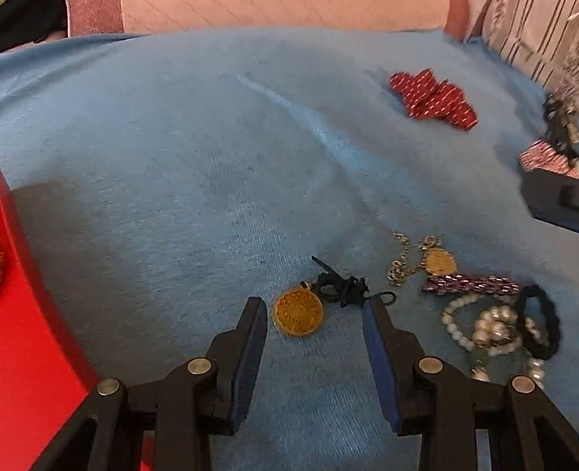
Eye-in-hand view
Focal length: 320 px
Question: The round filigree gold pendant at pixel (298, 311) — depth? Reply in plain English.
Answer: That's 15.4 centimetres.

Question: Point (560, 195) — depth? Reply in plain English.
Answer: That's 9.5 centimetres.

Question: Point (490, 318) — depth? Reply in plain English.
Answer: That's 15.9 centimetres.

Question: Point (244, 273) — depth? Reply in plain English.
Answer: That's 16.4 centimetres.

